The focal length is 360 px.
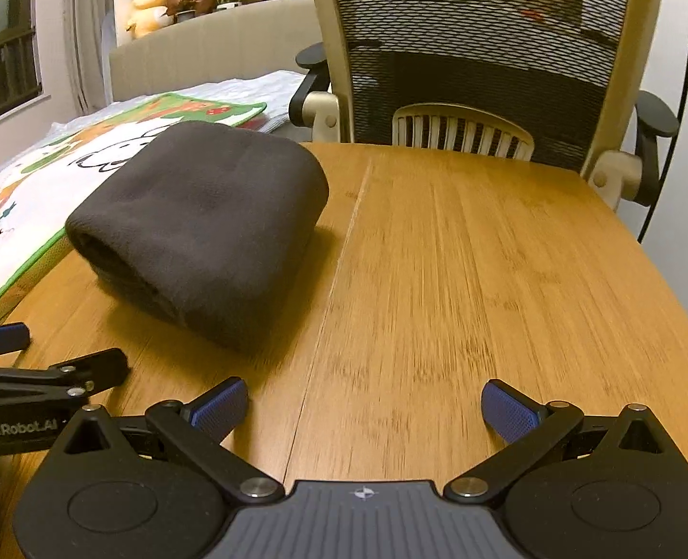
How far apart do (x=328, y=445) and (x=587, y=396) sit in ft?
0.418

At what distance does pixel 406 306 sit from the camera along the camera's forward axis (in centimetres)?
19.5

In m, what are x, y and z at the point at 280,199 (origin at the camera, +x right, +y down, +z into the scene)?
(-0.034, -0.043, 0.185)

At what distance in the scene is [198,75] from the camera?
1271mm

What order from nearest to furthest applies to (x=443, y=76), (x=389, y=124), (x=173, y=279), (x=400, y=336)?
1. (x=173, y=279)
2. (x=400, y=336)
3. (x=443, y=76)
4. (x=389, y=124)

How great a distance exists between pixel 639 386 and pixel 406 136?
423 mm

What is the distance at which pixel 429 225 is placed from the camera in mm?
263

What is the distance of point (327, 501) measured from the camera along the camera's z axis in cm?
5.1

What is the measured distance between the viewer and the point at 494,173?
1.155ft

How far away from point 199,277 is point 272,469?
0.277ft

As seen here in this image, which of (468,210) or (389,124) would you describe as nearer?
(468,210)

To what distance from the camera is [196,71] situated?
4.152ft

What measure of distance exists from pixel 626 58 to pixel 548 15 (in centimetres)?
10.7

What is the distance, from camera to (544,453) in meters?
0.060

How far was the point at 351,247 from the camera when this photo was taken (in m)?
0.242

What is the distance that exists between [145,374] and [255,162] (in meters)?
0.131

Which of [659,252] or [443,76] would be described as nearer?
[443,76]

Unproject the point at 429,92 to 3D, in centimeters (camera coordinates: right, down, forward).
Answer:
(11.1, -25.4, 42.8)

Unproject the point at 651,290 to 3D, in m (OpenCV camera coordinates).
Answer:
(0.235, 0.005, 0.200)

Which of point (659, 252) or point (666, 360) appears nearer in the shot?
point (666, 360)

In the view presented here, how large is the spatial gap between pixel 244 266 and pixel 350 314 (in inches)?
2.54

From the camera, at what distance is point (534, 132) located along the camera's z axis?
15.28 inches

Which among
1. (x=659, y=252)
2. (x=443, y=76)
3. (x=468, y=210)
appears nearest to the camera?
(x=468, y=210)
